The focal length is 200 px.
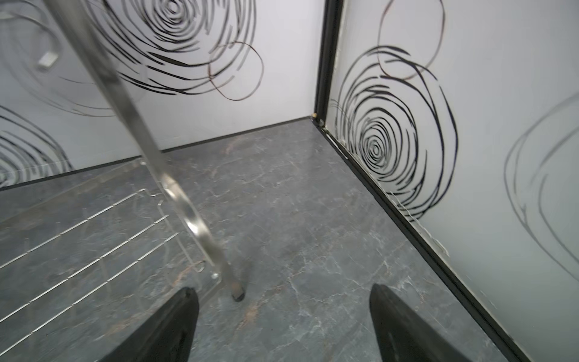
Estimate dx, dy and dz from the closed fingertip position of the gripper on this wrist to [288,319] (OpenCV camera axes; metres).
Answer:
(0.008, 0.110, 0.153)

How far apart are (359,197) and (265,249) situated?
7.43 inches

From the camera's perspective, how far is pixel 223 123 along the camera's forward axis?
51.5 centimetres

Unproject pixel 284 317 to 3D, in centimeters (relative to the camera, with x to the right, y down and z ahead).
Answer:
(0.2, 15.8, 24.9)

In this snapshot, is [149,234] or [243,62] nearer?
[149,234]

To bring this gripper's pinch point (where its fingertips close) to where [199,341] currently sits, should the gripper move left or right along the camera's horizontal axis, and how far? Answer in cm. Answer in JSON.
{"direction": "left", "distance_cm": 9.6}

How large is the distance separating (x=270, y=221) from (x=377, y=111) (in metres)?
0.29

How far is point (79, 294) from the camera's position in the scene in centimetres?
27.2

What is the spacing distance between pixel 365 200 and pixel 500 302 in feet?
0.66

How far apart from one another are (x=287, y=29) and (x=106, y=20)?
0.32 meters

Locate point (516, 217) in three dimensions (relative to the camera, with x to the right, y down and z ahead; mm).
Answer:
(267, 40, 231)

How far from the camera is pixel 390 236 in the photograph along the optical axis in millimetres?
315

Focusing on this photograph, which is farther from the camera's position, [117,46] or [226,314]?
[117,46]

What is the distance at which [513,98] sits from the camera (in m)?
0.21

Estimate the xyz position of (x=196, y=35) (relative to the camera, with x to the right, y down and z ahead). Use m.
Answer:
(-0.169, -0.264, 0.393)

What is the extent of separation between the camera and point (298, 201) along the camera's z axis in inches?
14.23

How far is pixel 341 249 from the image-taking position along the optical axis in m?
0.30

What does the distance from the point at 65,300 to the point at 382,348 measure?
1.271ft

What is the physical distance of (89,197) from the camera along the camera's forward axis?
38.4 cm

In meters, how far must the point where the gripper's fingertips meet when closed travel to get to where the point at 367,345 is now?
0.21

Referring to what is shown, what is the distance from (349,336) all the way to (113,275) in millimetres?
326

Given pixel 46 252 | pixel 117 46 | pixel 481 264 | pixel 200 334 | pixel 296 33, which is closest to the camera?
pixel 200 334

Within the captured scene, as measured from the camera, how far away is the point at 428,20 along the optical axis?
0.885 feet

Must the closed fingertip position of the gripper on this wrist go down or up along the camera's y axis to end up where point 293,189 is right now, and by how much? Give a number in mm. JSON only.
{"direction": "up", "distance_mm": 34}

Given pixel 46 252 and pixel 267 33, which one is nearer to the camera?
pixel 46 252

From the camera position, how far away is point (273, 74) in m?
0.48

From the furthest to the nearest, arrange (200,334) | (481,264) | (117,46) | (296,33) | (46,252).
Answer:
(296,33) → (117,46) → (46,252) → (481,264) → (200,334)
